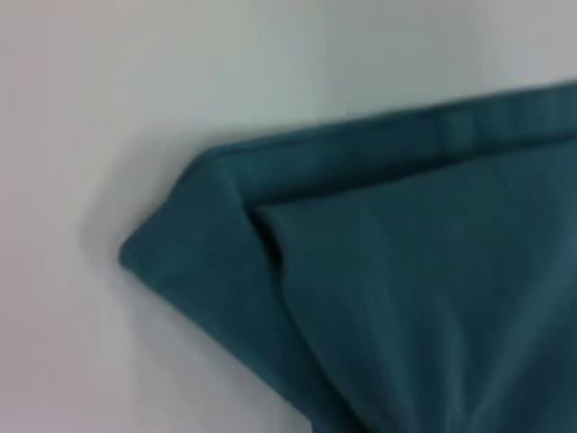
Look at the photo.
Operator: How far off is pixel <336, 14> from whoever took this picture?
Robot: roughly 0.265 m
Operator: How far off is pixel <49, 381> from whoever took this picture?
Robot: roughly 0.182 m
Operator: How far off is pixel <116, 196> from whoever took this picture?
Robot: roughly 0.203 m
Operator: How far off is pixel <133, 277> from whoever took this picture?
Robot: roughly 0.201 m
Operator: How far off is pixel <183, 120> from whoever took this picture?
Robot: roughly 0.220 m
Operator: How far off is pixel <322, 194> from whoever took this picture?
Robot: roughly 0.242 m
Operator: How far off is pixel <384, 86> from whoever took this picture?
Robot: roughly 0.269 m
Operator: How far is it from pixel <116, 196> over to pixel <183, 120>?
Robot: roughly 0.041 m
